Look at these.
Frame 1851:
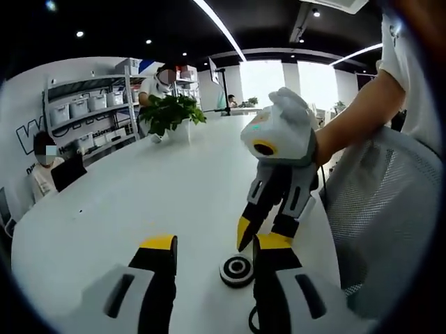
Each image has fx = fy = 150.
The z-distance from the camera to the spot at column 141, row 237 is twenty-one centimetres.
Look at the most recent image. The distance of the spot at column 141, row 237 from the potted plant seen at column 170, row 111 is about sixty-five centimetres.
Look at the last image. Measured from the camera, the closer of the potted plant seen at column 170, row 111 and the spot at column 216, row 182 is the spot at column 216, row 182.
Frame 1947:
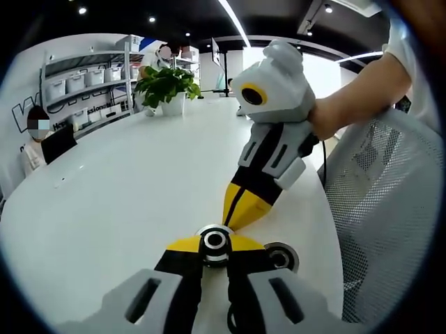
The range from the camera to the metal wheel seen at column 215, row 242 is twelve centimetres.
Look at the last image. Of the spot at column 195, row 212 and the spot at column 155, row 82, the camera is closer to the spot at column 195, row 212.
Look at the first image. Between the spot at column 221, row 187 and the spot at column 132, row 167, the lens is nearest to the spot at column 221, row 187.
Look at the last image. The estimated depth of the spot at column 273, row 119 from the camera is fourteen centimetres.
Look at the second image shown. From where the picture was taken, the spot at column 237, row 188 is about fifteen centimetres away.
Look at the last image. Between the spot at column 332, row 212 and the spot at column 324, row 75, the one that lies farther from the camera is the spot at column 324, row 75.
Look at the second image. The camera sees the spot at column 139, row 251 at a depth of twelve centimetres.
